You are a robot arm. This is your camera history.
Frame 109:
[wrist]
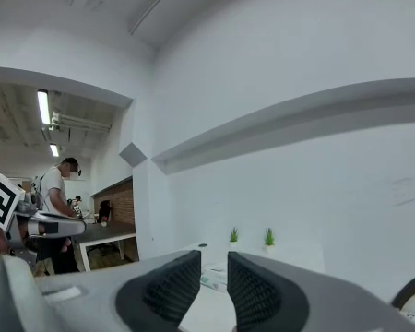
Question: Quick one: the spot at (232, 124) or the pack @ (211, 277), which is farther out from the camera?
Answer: The spot at (232, 124).

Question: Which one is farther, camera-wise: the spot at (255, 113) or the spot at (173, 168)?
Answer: The spot at (173, 168).

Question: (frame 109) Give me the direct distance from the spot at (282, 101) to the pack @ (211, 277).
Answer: About 81 cm.

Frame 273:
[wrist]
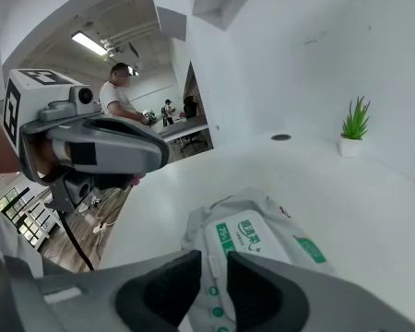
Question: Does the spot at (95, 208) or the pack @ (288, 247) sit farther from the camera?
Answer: The spot at (95, 208).

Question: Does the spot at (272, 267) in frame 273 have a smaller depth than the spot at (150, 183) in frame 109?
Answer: Yes.

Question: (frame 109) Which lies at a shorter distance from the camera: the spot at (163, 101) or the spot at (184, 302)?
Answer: The spot at (184, 302).

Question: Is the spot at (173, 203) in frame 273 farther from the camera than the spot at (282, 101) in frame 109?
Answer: No.

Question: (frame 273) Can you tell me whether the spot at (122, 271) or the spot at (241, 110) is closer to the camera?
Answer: The spot at (122, 271).

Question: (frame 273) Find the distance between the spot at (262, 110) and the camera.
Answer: About 66 cm.

